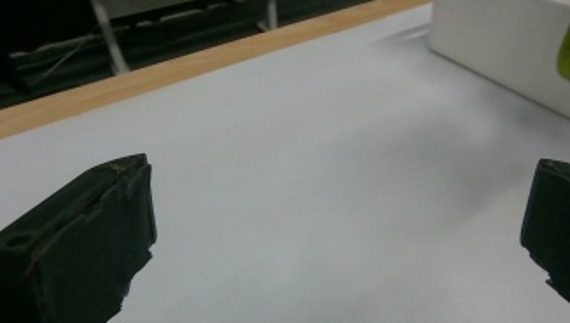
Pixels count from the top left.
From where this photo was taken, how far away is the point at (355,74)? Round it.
41cm
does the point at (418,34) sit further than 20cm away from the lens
Yes
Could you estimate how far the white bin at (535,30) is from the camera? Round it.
32cm
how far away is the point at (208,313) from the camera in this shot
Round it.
22cm
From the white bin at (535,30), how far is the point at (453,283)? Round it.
25cm
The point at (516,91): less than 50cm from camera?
Yes
